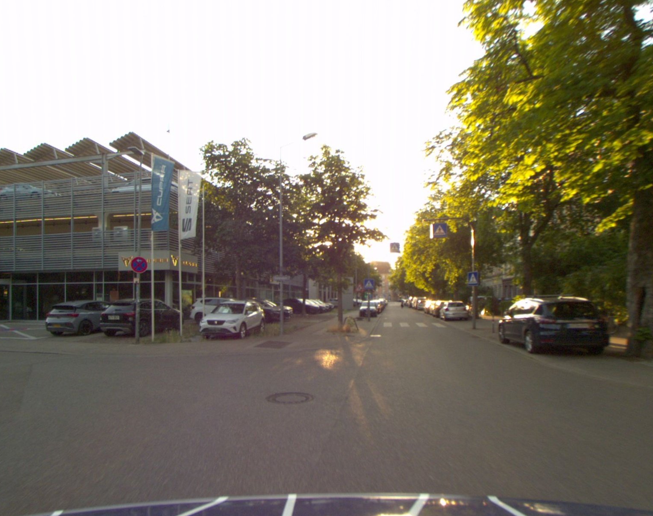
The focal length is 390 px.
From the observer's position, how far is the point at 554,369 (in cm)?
1000

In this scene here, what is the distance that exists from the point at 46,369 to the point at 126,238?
13721mm

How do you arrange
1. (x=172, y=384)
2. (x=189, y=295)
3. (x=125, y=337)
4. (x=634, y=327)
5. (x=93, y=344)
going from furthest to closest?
(x=189, y=295) → (x=125, y=337) → (x=93, y=344) → (x=634, y=327) → (x=172, y=384)

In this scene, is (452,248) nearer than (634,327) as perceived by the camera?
No

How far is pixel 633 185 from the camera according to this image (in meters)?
11.4

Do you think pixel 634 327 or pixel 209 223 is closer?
pixel 634 327

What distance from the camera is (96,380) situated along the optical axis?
7683mm

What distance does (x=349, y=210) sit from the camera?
17383 mm

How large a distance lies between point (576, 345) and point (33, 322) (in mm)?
27627

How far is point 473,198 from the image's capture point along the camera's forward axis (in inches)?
809

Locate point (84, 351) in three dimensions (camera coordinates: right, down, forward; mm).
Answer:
(-8339, 3170, 12453)

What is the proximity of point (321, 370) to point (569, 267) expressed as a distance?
21.6m

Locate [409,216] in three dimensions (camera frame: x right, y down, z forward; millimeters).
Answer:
(8550, -4247, 43041)

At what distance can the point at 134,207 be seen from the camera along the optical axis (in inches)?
833

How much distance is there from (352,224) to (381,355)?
857cm

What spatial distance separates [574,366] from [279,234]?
43.6 feet

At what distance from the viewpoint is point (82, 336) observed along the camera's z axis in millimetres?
15941

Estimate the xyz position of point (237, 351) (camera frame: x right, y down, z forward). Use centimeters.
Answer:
(-299, 311, 1253)

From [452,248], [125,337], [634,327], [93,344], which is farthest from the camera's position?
[452,248]

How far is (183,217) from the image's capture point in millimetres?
16607

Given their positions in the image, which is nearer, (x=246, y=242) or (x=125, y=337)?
(x=125, y=337)

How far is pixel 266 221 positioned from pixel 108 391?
1305 cm

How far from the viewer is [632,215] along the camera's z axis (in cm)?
1150
